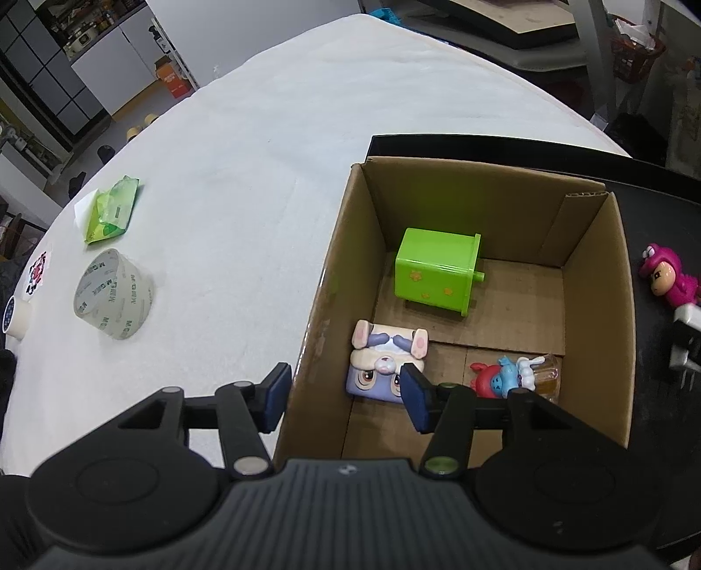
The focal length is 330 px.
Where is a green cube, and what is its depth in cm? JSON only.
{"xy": [434, 266], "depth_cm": 18.4}
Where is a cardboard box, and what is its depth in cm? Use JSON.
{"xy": [556, 291], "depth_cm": 20.2}
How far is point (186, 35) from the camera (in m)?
0.969
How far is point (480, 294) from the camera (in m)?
0.217
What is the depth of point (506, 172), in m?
0.152
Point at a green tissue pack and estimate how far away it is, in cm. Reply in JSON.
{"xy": [113, 206], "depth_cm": 37.0}
